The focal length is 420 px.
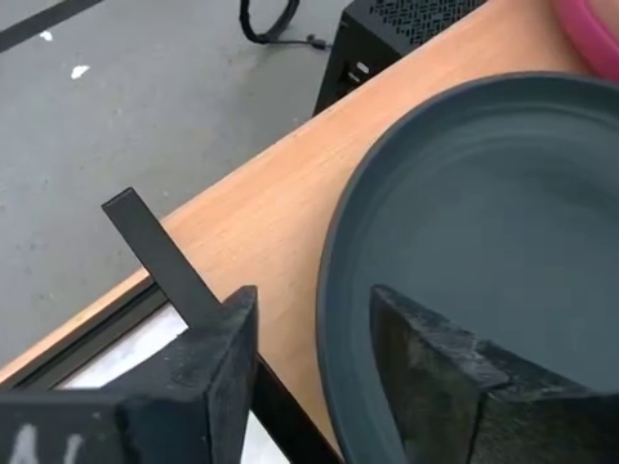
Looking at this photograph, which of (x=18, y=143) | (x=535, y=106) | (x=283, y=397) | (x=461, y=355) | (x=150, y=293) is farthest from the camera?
(x=18, y=143)

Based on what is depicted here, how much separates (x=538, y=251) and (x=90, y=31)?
152.7 cm

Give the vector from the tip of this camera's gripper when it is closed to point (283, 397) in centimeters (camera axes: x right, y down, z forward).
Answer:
(-1.2, 4.0, 4.1)

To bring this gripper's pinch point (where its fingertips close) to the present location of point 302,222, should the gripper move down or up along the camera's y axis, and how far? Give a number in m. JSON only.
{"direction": "up", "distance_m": 0.024}

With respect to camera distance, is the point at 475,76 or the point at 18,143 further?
the point at 18,143

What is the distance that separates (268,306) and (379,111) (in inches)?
3.76

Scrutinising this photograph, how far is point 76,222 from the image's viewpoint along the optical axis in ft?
3.764

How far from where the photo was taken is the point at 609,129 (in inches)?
7.47

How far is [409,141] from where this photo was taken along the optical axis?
6.79 inches

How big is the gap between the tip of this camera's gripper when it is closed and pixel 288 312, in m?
0.048

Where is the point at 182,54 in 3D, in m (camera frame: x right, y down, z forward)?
(-0.412, -0.574, 1.323)

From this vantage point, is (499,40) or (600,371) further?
(499,40)

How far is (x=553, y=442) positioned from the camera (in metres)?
0.045

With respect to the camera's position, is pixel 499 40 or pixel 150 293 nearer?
pixel 499 40

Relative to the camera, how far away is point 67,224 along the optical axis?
1.142m

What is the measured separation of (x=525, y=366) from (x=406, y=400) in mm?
26

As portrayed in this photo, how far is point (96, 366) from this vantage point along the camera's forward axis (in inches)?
10.50

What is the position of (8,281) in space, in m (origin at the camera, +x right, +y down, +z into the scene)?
(-0.828, 0.136, 1.080)

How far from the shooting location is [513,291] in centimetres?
17.2

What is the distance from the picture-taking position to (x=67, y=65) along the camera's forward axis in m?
1.258

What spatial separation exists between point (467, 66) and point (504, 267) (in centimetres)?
9.3

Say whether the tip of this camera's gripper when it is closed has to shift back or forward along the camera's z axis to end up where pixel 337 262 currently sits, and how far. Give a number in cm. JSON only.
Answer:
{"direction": "forward", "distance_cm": 4.6}

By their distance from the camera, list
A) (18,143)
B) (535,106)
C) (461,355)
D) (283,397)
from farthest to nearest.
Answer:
1. (18,143)
2. (535,106)
3. (283,397)
4. (461,355)

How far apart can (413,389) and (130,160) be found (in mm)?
1286

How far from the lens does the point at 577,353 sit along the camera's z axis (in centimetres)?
16.8

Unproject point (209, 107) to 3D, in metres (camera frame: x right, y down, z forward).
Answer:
(-0.315, -0.390, 1.291)

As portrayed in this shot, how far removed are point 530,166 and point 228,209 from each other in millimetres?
131
